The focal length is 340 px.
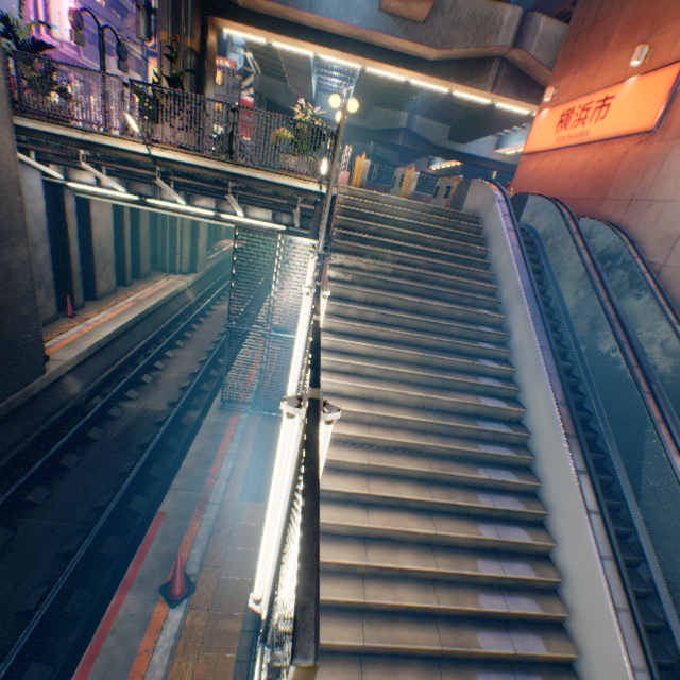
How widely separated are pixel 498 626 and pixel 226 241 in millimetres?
33478

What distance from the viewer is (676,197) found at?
28.3 feet

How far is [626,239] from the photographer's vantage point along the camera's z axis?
959 centimetres

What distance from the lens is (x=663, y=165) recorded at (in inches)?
357

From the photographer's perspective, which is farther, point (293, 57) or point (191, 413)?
point (293, 57)

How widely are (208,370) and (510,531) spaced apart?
1106 cm

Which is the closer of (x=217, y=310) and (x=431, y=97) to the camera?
(x=217, y=310)

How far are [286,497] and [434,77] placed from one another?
71.2 ft

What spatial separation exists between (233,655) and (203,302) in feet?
58.7

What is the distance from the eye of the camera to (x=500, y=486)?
224 inches

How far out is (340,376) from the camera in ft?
19.9

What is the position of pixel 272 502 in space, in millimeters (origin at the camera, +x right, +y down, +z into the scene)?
(-441, 1060, 2225)

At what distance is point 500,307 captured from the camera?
7.70 meters

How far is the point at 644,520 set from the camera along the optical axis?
19.2ft

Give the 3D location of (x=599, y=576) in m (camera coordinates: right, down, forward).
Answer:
(3.41, 3.11, 4.47)

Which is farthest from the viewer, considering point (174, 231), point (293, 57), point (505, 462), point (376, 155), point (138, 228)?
point (376, 155)

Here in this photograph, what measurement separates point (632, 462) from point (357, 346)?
544 cm

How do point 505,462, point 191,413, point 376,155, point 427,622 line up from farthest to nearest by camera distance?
point 376,155, point 191,413, point 505,462, point 427,622

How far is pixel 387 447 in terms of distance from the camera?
5.71 meters

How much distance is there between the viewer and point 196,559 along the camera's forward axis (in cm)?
568

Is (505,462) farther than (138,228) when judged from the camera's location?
No

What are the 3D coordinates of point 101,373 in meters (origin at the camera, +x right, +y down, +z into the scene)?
(-8.02, 1.13, 11.43)

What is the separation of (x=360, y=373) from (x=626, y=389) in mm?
5141
